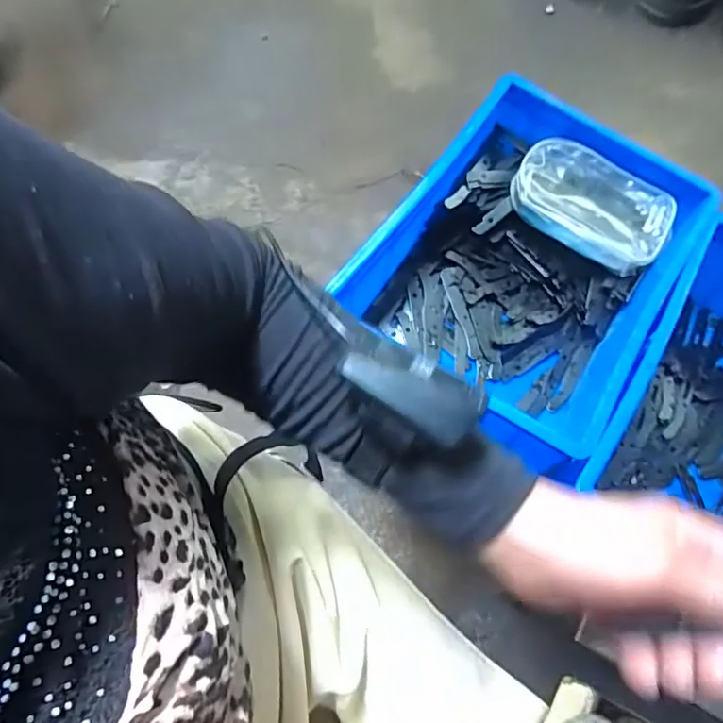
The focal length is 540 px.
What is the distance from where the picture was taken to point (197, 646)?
0.207 meters

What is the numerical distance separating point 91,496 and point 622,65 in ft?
7.065

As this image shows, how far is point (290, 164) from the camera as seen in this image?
163.9cm

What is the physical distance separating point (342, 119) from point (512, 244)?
1099 millimetres

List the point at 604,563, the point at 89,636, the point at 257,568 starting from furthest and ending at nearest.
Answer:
the point at 257,568 → the point at 604,563 → the point at 89,636

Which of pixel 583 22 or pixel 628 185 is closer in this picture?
pixel 628 185

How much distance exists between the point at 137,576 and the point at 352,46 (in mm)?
1727

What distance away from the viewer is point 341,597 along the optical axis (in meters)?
0.430

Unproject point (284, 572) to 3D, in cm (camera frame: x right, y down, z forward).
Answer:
(-5.5, 15.2, 39.1)

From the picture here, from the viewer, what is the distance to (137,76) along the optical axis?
1.658 meters

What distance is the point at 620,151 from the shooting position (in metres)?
0.687

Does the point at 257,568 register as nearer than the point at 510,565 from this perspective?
No

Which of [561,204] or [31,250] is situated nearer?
[31,250]

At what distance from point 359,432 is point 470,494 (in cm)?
6.6

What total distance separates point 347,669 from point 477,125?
59.2 centimetres

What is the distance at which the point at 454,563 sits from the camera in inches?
46.21

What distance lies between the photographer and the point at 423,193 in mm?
608

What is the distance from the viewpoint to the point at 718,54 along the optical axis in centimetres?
171.2

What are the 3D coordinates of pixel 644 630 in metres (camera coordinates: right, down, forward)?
(0.149, 0.142, 0.288)

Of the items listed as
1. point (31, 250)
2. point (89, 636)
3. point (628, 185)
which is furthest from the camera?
point (628, 185)

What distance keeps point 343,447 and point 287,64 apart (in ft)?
5.396

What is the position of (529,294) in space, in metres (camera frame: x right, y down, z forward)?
(0.220, -0.088, 0.710)

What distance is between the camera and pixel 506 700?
53.7 cm
